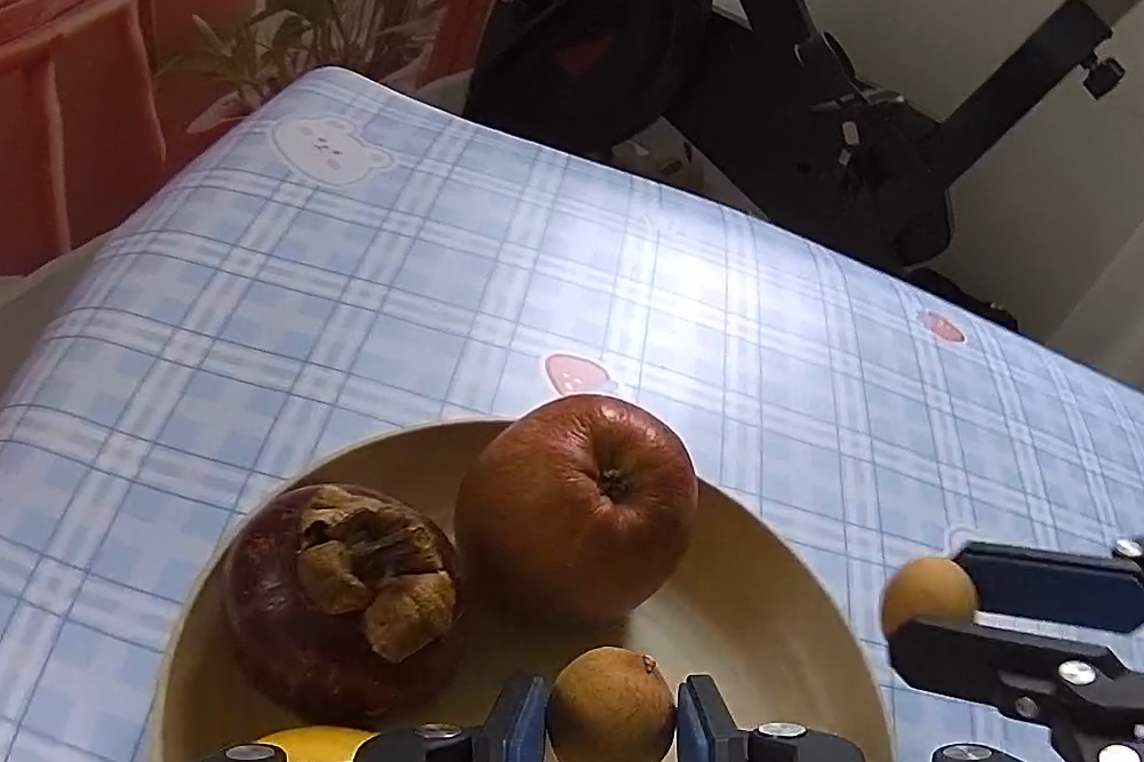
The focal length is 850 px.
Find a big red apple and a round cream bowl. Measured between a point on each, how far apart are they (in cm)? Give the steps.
Big red apple: pixel (578, 506), depth: about 20.1 cm
Round cream bowl: pixel (805, 632), depth: about 24.6 cm
Difference in the image plane: about 7.5 cm
Depth difference = 24.6 - 20.1 = 4.5 cm
Straight-line distance = sqrt(difference in the image plane^2 + depth difference^2) = sqrt(7.5^2 + 4.5^2) = 8.7 cm
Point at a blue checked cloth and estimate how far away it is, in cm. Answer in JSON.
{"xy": [418, 289], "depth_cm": 31.3}
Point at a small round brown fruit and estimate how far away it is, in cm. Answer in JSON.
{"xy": [613, 714], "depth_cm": 14.0}
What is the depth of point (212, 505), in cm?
23.4
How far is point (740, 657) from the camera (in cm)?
24.9
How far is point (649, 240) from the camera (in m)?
0.378
